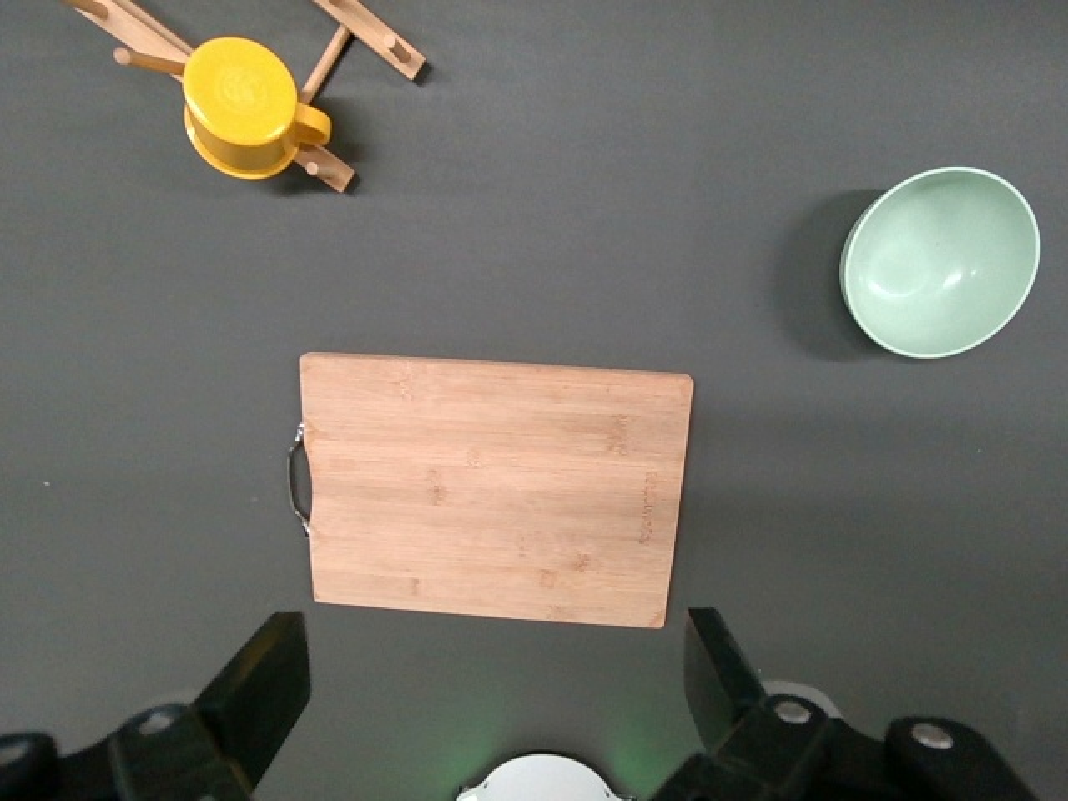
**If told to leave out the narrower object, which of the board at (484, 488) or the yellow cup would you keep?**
the board

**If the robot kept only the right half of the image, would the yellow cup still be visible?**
no

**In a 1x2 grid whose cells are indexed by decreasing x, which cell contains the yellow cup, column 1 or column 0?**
column 1

